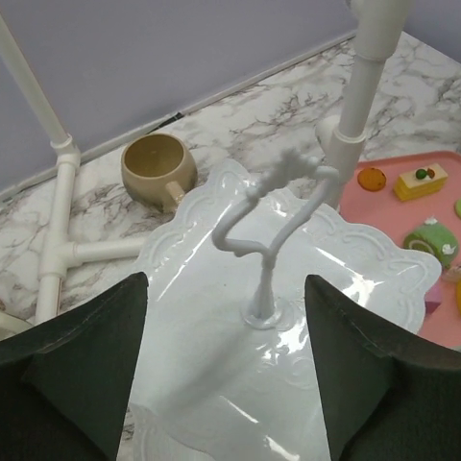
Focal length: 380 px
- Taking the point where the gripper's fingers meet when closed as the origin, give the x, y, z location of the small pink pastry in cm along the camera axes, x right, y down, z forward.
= (22.5, 5.6, 28.0)
